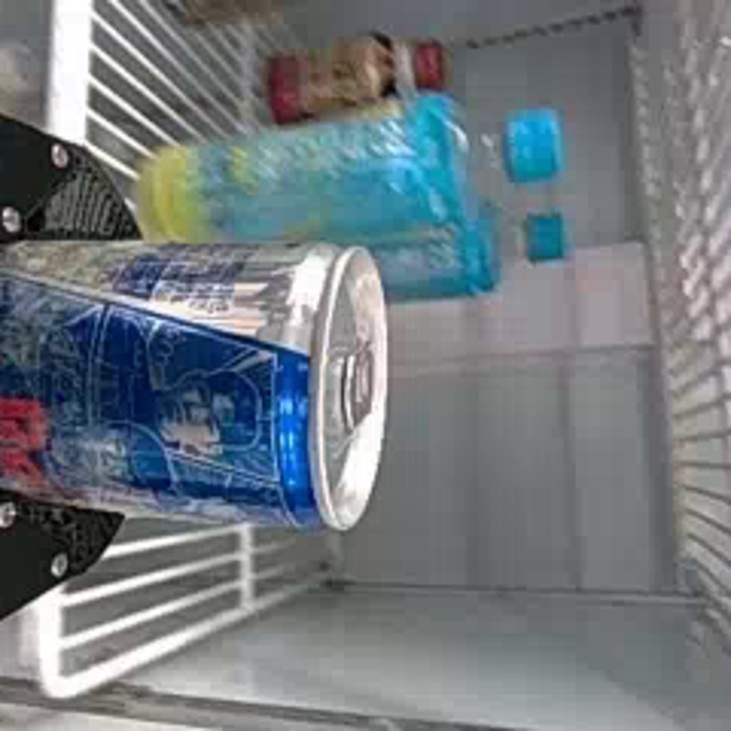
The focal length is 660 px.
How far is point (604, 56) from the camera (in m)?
0.56
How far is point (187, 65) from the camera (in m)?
0.40
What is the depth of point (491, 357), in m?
0.56
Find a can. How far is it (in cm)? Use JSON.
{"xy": [141, 379], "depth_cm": 11.4}
